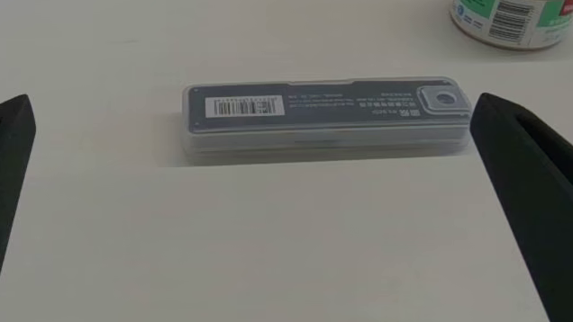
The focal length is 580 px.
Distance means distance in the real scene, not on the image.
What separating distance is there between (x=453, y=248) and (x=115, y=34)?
0.661 feet

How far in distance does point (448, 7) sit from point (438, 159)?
0.435 ft

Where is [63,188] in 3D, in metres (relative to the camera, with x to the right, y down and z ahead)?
(-0.092, 0.012, 0.230)

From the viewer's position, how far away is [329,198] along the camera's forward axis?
233mm

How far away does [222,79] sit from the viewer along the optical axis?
28.3 centimetres

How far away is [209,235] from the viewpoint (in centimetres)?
21.9

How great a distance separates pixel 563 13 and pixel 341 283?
19.0 cm

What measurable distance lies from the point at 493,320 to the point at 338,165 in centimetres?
7.9

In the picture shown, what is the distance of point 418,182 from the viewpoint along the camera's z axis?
24.2 cm

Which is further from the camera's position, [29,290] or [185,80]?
[185,80]

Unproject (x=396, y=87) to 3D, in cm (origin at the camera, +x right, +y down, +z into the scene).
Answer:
(4.6, -3.2, 25.8)

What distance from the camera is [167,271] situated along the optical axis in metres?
0.208

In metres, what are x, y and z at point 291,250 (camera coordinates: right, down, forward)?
(0.001, 0.033, 0.217)

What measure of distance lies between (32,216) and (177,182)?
0.059 metres

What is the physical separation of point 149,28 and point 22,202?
130mm

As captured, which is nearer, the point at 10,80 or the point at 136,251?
the point at 136,251

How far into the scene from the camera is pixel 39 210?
22.2cm

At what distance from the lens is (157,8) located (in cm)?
32.7

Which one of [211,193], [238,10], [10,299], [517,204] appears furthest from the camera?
[238,10]

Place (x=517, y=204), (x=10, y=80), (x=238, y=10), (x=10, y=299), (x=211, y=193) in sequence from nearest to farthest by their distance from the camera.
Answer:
1. (x=517, y=204)
2. (x=10, y=299)
3. (x=211, y=193)
4. (x=10, y=80)
5. (x=238, y=10)

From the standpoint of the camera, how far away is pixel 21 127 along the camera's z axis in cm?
10.8

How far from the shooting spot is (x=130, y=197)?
0.228m

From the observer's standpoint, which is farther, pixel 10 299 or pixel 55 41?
pixel 55 41
